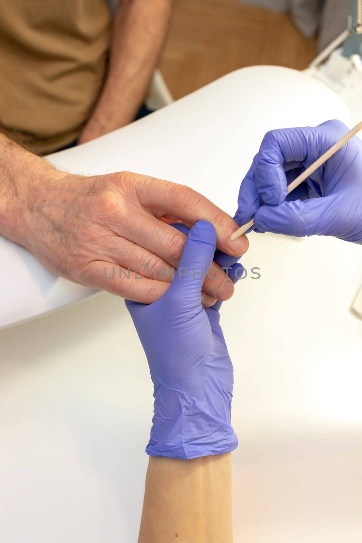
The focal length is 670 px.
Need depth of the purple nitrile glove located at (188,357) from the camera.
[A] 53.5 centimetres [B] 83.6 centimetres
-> [A]
